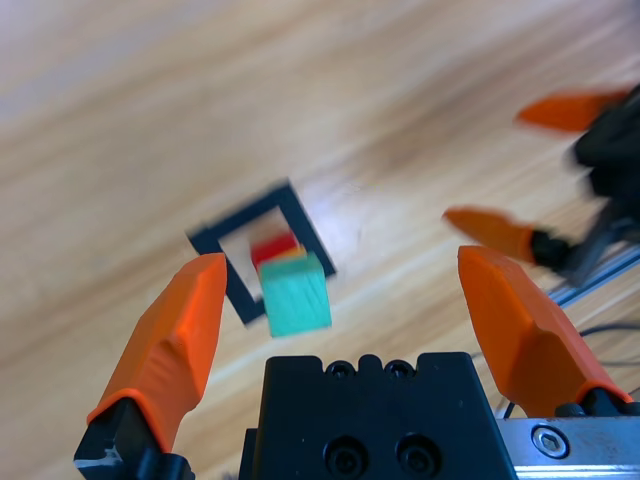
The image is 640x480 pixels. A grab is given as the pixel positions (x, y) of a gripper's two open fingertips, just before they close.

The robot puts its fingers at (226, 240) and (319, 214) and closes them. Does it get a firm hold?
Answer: No

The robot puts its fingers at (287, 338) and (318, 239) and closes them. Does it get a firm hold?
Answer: Yes

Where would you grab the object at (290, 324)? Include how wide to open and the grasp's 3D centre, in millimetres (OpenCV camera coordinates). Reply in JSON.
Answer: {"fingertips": [[249, 296], [333, 273]], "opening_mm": 69, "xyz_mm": [-21, 33, 314]}

